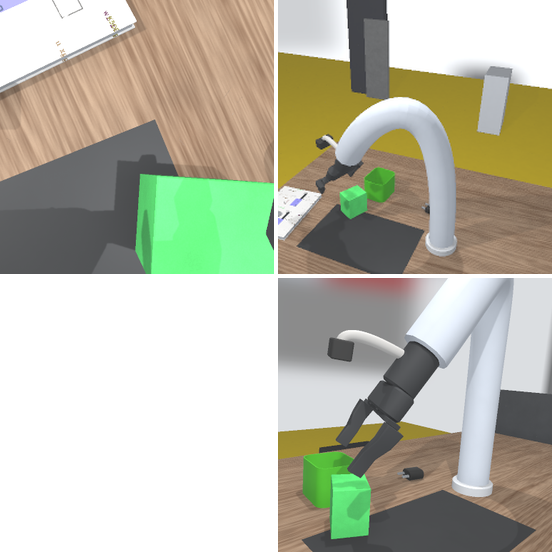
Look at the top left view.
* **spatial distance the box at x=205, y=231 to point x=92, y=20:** 160 millimeters
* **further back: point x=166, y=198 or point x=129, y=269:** point x=129, y=269
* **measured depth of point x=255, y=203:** 183 millimeters
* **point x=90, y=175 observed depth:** 248 millimeters
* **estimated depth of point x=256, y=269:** 180 millimeters
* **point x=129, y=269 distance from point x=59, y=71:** 148 millimeters
